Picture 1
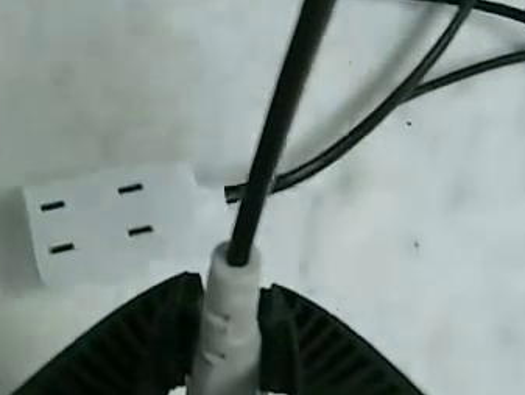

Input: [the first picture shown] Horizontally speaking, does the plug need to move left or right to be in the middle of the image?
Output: right
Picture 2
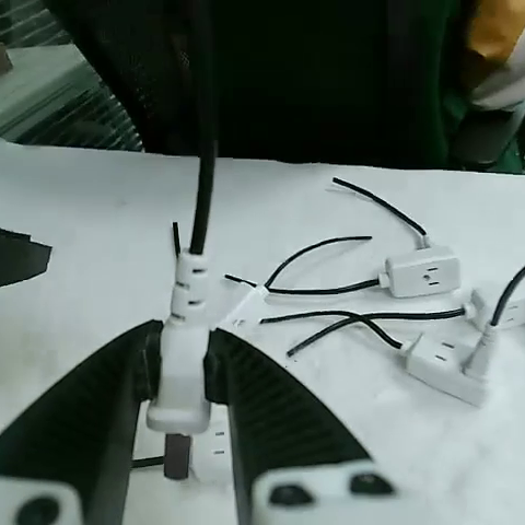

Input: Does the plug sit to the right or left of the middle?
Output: right
